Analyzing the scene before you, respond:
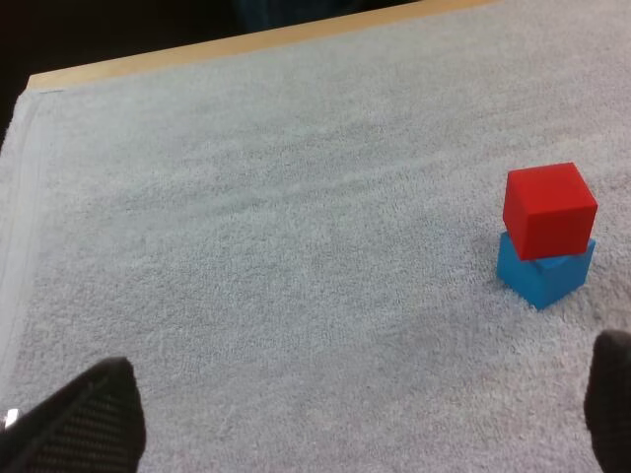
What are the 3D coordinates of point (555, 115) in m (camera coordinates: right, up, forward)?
(0.188, 0.108, 0.496)

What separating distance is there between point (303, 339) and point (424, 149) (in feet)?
0.67

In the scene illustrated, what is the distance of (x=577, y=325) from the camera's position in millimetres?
350

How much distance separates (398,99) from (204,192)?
196mm

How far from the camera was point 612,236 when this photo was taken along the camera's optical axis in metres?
0.39

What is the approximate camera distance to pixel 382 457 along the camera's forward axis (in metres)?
0.30

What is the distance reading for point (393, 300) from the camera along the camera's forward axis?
0.38 meters

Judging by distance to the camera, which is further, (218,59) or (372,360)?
(218,59)

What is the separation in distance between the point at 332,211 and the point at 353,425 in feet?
0.58

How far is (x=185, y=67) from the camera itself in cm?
63.1

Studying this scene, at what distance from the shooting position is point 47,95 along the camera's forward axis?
2.053 ft

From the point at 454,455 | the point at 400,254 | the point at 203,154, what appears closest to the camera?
the point at 454,455

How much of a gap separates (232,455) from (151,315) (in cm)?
12.5

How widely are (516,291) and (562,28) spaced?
34.7 centimetres

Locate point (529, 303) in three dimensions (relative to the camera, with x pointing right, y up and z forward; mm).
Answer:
(124, -34, 367)

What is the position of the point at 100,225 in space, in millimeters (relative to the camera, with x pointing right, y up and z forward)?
(-179, 17, 477)

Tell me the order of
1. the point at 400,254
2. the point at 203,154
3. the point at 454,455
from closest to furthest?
the point at 454,455 < the point at 400,254 < the point at 203,154

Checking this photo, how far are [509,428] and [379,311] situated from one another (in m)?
0.10

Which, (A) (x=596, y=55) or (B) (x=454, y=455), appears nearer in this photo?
(B) (x=454, y=455)

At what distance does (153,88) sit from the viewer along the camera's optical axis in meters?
0.61

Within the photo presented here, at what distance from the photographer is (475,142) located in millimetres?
485

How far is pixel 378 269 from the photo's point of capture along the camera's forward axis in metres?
0.40

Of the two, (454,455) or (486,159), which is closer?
(454,455)
